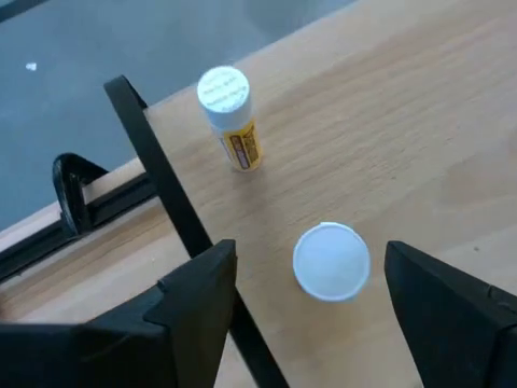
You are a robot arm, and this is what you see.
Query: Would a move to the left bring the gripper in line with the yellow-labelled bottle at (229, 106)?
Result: yes
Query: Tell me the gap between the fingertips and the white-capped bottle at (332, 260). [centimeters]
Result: around 1.0 cm
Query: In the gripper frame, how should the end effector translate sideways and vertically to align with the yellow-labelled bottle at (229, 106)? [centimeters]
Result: 3.0 cm to the left, 4.4 cm up
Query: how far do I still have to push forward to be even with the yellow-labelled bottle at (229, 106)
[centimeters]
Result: around 2.7 cm
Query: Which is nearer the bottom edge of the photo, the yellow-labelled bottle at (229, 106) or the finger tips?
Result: the finger tips
